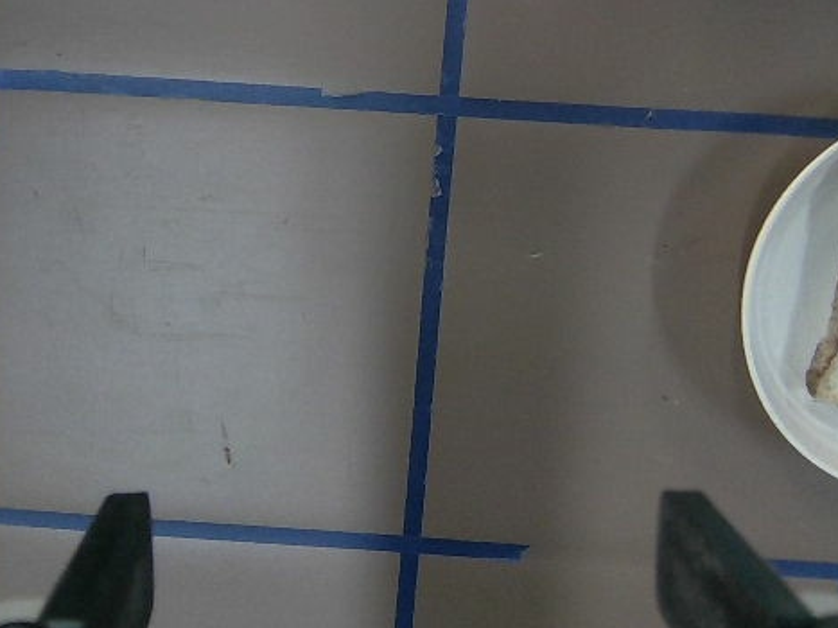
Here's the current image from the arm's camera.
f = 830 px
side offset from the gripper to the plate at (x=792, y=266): right: 8.5 inches
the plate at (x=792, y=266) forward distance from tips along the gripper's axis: 10.4 inches
